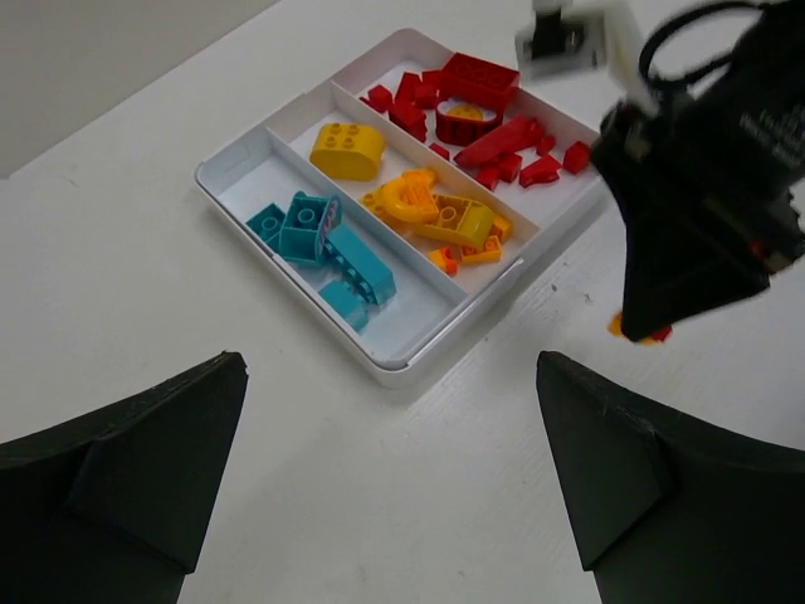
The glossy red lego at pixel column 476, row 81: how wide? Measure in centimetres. about 3.8 cm
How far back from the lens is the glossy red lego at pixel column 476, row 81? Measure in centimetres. about 42.3 cm
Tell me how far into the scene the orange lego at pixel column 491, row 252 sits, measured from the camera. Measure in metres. about 0.390 m
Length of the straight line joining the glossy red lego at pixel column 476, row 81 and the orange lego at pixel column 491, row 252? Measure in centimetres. about 15.6 cm
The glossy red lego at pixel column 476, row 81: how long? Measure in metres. about 0.068 m
